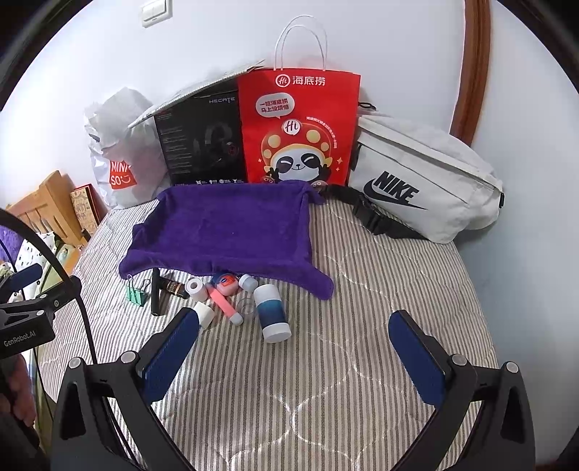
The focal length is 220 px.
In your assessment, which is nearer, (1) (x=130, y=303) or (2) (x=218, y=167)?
(1) (x=130, y=303)

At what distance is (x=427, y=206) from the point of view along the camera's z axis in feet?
1.19

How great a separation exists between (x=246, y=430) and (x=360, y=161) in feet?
1.67

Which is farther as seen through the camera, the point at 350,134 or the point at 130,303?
the point at 350,134

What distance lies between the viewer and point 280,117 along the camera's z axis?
1.259ft

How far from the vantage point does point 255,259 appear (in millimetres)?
327

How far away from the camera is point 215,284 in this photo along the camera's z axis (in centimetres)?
31.6

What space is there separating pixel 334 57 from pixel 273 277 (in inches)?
18.90

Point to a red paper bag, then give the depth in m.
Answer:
[300,127], 0.395 m

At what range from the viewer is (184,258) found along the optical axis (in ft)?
1.08

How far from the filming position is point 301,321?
0.30 meters

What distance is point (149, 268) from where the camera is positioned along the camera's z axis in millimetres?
352

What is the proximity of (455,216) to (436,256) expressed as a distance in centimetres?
9.1

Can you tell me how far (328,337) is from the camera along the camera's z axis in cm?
28.4

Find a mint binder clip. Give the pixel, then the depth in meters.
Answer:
(138, 294), 0.301 meters

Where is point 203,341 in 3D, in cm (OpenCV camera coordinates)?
(-12.8, 13.4, 27.5)

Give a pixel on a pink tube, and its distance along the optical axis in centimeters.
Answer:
(224,303), 30.6 centimeters

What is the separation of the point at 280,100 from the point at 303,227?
0.25 metres

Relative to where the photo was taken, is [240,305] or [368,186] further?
[368,186]

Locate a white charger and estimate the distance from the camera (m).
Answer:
(205, 315), 0.279 m

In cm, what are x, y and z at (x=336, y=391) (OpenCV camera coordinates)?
(5.2, 18.1, 23.2)

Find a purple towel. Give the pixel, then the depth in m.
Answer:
(224, 228), 0.416 m

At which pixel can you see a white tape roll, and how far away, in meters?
(195, 288), 0.301 meters
